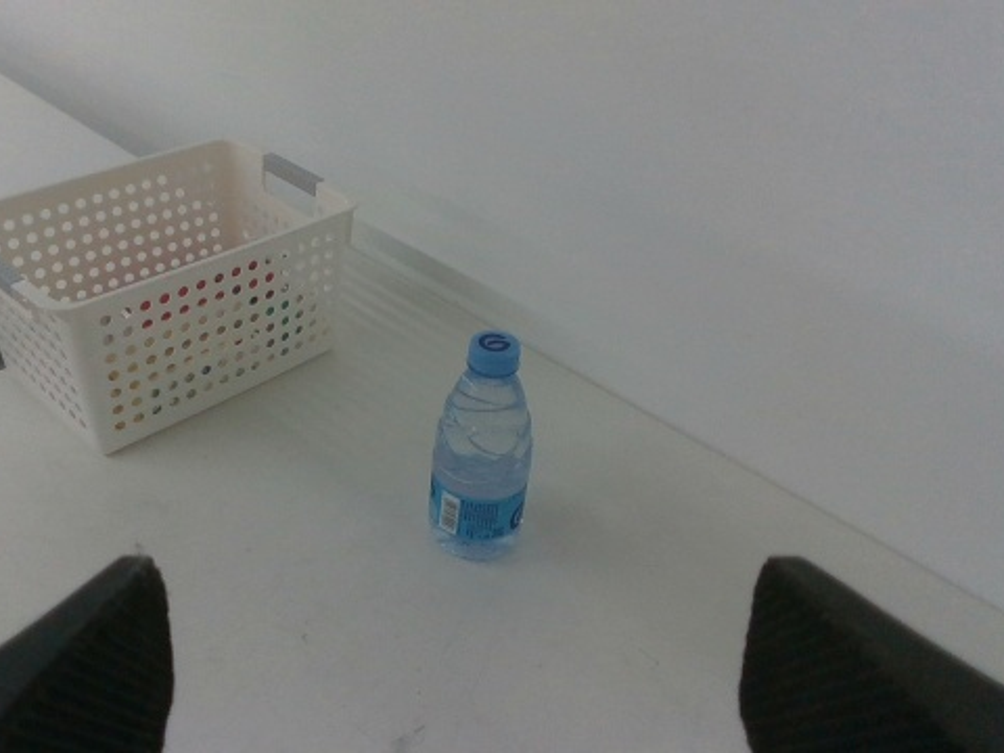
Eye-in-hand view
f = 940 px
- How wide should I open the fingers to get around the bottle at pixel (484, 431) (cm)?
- I'd say 5.9cm.
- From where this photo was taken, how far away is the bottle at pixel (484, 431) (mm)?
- Estimated at 578mm.
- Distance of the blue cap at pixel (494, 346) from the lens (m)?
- About 0.563m.
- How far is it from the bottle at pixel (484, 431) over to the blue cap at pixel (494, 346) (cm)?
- Somewhere around 5.4cm.
